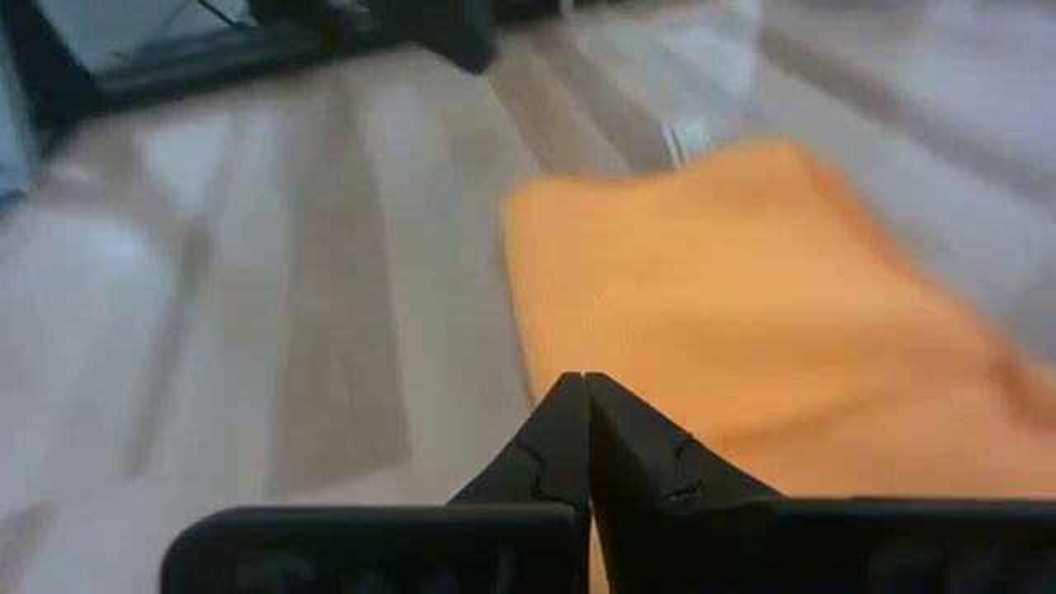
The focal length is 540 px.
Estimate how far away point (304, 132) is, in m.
0.366
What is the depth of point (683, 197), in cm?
25.2
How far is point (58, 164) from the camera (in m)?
0.382
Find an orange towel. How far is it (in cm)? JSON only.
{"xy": [713, 281], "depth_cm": 21.1}
